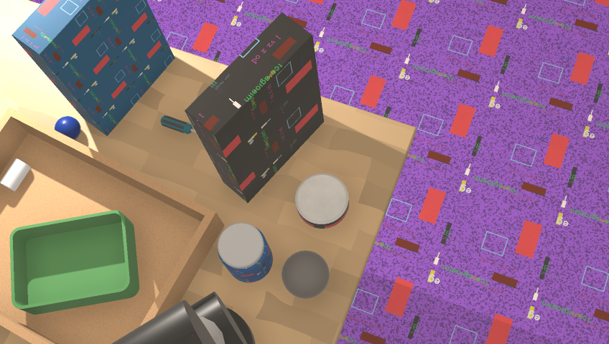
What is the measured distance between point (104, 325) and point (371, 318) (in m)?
0.914

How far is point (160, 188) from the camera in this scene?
122.1 cm

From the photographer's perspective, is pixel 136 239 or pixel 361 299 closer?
pixel 136 239

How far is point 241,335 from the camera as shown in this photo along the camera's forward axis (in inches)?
44.33

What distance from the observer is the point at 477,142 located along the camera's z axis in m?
2.127

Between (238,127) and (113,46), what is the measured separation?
0.942ft

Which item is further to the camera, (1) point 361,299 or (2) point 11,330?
(1) point 361,299

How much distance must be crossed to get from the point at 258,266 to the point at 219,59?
121.9 centimetres

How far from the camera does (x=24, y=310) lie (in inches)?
47.55

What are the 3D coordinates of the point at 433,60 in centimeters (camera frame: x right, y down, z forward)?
(36.6, -31.7, 222.0)

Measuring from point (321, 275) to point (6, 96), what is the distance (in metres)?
0.658

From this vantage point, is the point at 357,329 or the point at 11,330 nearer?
the point at 11,330

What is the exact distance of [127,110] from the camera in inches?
52.99

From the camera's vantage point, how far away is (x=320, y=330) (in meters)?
1.203

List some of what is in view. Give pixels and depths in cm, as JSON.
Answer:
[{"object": "bin", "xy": [73, 262], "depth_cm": 126.4}, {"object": "box", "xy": [261, 107], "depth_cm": 106.4}]

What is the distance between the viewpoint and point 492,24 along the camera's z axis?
2244mm

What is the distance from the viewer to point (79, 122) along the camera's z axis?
1.353 meters

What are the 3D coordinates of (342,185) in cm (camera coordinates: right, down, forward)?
(6.1, 2.2, 124.2)
